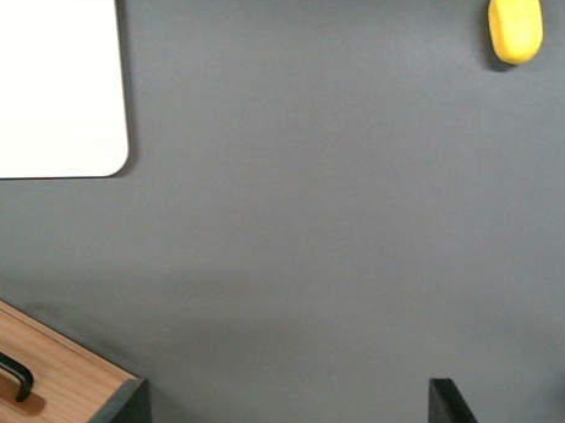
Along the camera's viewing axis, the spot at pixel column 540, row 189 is 0.531 meters out.
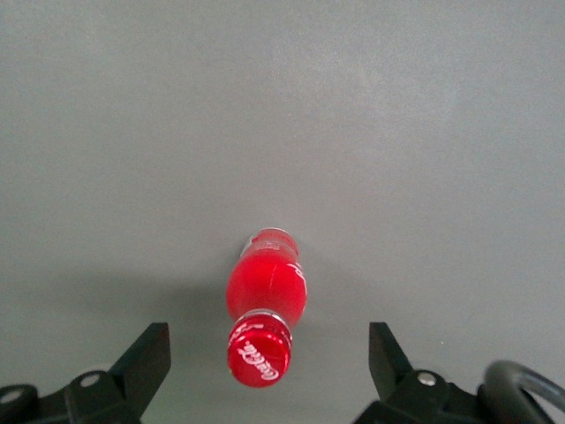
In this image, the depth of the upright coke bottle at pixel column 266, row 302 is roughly 0.168 meters.
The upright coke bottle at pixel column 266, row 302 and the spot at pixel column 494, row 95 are 0.291 meters apart.
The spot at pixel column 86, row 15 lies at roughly 0.290 meters from the camera.
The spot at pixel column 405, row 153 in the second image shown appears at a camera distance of 0.315 meters.
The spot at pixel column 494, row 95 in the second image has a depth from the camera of 0.312 meters.
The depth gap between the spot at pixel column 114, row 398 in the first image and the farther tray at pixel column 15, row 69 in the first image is 0.456 meters.
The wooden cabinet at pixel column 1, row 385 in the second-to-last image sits 0.503 meters from the camera.
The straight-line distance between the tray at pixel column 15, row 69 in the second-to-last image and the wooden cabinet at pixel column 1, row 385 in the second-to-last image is 0.362 meters.
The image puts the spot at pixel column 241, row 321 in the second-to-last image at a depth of 0.598 meters.
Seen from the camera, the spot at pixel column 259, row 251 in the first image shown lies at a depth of 0.581 meters.
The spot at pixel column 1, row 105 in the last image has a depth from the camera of 0.295 meters.
